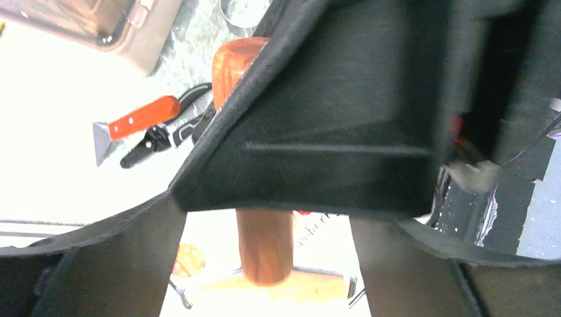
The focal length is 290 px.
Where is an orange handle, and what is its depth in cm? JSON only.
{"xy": [158, 111], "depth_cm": 32.7}
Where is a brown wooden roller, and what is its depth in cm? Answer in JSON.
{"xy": [263, 224], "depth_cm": 12.3}
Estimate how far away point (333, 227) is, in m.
0.40
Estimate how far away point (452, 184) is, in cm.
40.7
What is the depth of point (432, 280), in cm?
6.8
